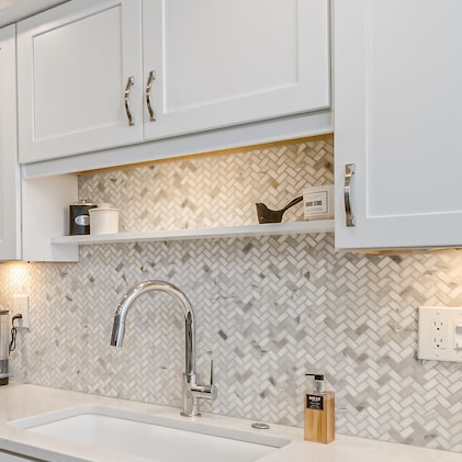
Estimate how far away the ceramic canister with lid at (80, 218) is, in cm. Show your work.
Edges: (82, 200), (82, 235)
Actual size ≈ 13.1 cm
Apparent size = 235 - 200 = 35 px
Focal length ≈ 570 px
Depth = focal length × actual size / apparent size = 570 × 13.1 / 35 = 213.3 cm
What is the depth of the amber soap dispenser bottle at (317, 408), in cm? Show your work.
Edges: (319, 373), (319, 443)
Actual size ≈ 18.0 cm
Apparent size = 443 - 373 = 70 px
Depth = focal length × actual size / apparent size = 570 × 18.0 / 70 = 146.6 cm
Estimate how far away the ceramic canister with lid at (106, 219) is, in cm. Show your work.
Edges: (104, 203), (104, 234)
Actual size ≈ 11.2 cm
Apparent size = 234 - 203 = 31 px
Depth = focal length × actual size / apparent size = 570 × 11.2 / 31 = 205.9 cm
